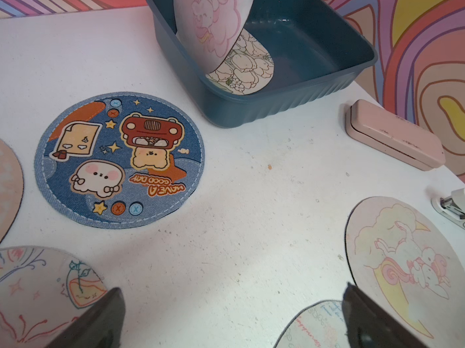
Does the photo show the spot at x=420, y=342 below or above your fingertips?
The spot at x=420, y=342 appears below the fingertips in the photo.

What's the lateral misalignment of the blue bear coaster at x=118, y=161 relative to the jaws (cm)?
It's 12.9cm left.

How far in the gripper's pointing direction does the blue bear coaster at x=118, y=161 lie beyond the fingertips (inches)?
About 6.8in, forward only.

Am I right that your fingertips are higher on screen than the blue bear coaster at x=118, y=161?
No.

